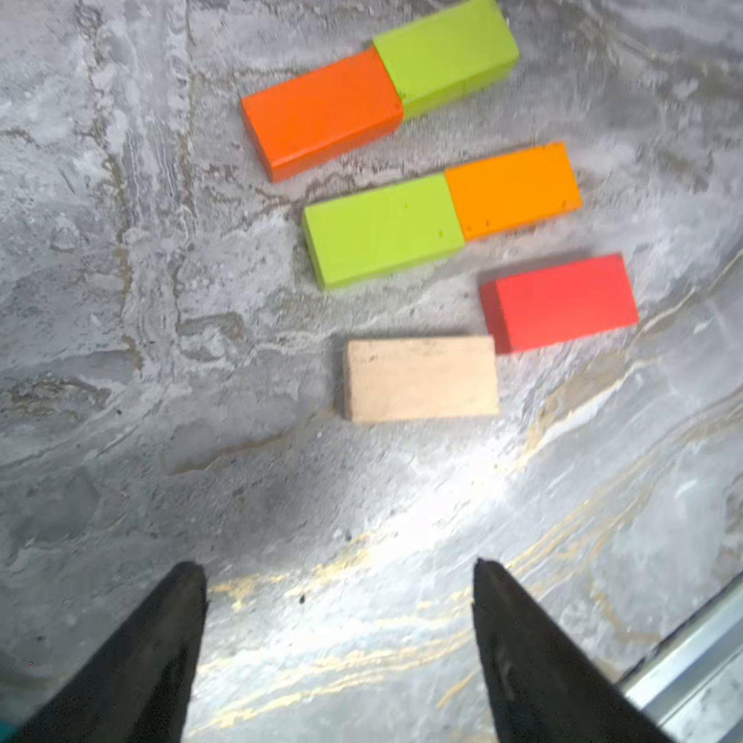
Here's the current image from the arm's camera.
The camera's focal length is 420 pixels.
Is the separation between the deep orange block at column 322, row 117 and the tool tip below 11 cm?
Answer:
No
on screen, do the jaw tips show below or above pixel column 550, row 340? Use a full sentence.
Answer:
In the picture, the jaw tips are below pixel column 550, row 340.
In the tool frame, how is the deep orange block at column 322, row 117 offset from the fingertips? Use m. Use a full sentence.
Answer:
The TCP reaches the deep orange block at column 322, row 117 after a tool-frame translation of 0.01 m left, 0.09 m up and 0.13 m forward.
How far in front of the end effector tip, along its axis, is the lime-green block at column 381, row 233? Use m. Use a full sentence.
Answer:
The approach depth from the fingertips to the lime-green block at column 381, row 233 is about 0.10 m.
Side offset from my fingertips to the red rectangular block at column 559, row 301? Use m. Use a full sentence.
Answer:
The lateral offset of the red rectangular block at column 559, row 301 from the gripper fingertips is 0.09 m right.
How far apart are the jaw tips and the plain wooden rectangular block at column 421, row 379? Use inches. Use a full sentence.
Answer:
From the fingertips, the distance to the plain wooden rectangular block at column 421, row 379 comes to 3 in.
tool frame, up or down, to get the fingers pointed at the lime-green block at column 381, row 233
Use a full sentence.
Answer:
In the end effector's frame, pointing straight at the lime-green block at column 381, row 233 requires the gripper to move up.
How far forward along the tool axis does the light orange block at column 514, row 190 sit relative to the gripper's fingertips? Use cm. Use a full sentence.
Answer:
Along the gripper's pointing direction, the light orange block at column 514, row 190 lies ahead of the fingertips by 12 cm.
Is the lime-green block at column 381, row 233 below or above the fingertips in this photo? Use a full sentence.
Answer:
The lime-green block at column 381, row 233 appears above the fingertips in the photo.
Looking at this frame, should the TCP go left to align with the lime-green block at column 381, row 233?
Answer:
No
